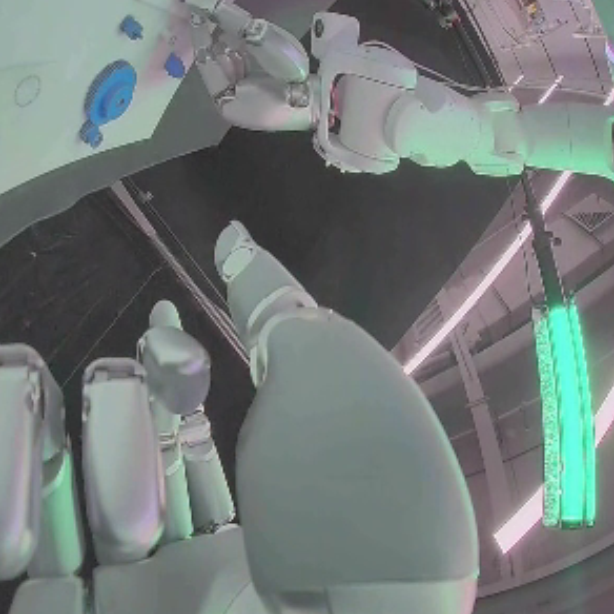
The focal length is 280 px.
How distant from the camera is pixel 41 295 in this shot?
516mm

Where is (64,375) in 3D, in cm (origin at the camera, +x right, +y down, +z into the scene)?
(-64.1, 12.8, 55.8)

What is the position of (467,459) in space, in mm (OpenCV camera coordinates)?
(1665, 1122, 2482)

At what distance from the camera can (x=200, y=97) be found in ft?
1.477

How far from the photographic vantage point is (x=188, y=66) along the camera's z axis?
1.088 feet

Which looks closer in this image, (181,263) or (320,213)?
(181,263)

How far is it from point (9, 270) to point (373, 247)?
1321 mm

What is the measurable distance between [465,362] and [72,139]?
121.41 inches

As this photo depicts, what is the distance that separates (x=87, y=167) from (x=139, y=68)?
0.122m

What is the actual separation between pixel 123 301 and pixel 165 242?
0.217 meters

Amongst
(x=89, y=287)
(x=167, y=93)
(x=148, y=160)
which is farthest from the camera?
(x=89, y=287)

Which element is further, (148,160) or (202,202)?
(202,202)

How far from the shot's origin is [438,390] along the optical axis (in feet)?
9.543

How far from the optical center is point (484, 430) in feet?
7.262

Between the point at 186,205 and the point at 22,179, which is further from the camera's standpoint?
the point at 186,205

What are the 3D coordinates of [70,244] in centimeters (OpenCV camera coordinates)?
(-64.2, -16.8, 60.4)

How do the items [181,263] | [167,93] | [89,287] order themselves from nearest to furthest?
[167,93]
[89,287]
[181,263]

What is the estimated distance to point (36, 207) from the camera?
0.715ft

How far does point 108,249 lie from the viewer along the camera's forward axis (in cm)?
72.0

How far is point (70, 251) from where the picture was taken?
0.603 metres

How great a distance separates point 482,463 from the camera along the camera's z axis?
7.760ft

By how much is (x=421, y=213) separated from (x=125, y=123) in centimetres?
126.4

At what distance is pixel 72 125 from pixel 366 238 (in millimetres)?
1179
